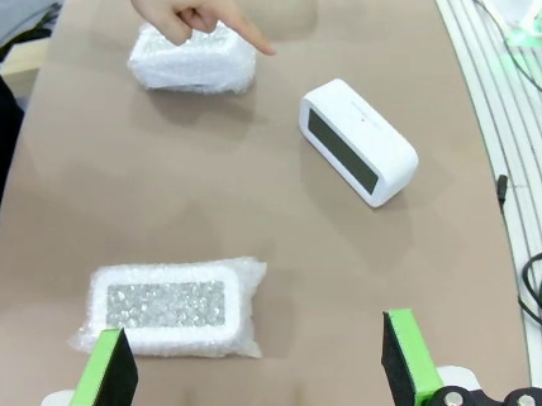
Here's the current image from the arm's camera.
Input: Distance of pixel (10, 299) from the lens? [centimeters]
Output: About 46 cm.
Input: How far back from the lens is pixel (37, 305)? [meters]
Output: About 0.45 m.
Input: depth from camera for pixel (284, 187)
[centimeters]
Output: About 51 cm.
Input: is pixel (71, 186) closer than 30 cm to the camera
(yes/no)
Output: No.
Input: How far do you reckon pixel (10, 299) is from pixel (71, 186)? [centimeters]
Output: About 15 cm.
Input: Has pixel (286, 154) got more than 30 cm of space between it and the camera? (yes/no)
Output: Yes.
